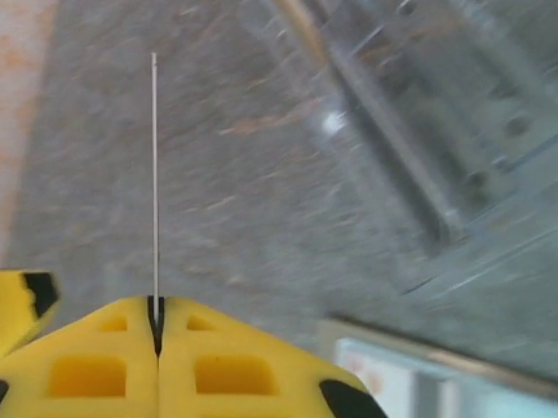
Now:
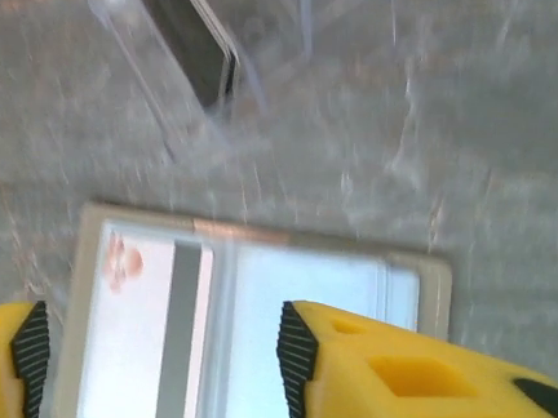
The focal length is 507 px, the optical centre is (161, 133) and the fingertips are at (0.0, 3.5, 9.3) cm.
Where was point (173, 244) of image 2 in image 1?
[414, 371]
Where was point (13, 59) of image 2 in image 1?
[249, 176]
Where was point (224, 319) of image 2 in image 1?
out of view
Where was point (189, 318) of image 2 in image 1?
out of view
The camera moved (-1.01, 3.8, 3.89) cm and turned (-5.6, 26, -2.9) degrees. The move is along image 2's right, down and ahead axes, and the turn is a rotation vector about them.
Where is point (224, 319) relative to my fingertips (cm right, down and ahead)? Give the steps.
Match in image 1: out of view, so can't triangulate
Estimated depth ≈ 20.8 cm
Right of the camera = (x − centre x) × depth ÷ focal length = (224 − 161) × 20.8 ÷ 507 = 2.6 cm
Down from the camera = (y − centre y) × depth ÷ focal length = (319 − 133) × 20.8 ÷ 507 = 7.6 cm
Offset = (right, down, depth) − fingertips = (2.6, 7.6, 20.8) − (0.0, 3.5, 9.3) = (2.6, 4.1, 11.5) cm
Between the fingers? no
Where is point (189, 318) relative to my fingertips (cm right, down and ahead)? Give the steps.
Match in image 1: out of view, so can't triangulate
Estimated depth ≈ 21.5 cm
Right of the camera = (x − centre x) × depth ÷ focal length = (189 − 161) × 21.5 ÷ 507 = 1.2 cm
Down from the camera = (y − centre y) × depth ÷ focal length = (318 − 133) × 21.5 ÷ 507 = 7.8 cm
Offset = (right, down, depth) − fingertips = (1.2, 7.8, 21.5) − (0.0, 3.5, 9.3) = (1.2, 4.3, 12.2) cm
Between the fingers? no
